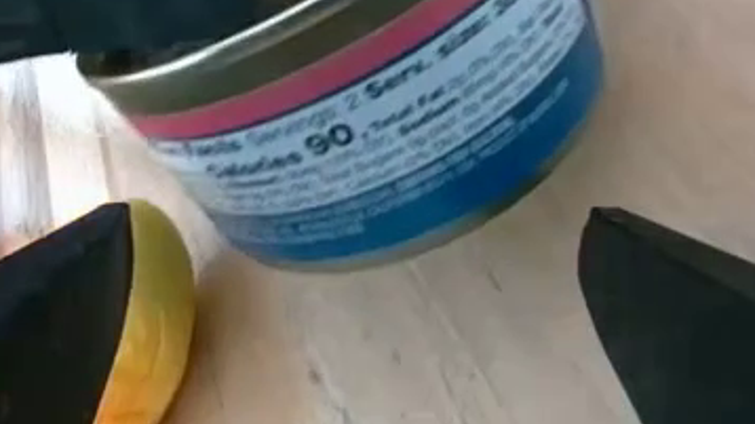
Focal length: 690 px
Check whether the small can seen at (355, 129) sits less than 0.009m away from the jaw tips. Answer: no
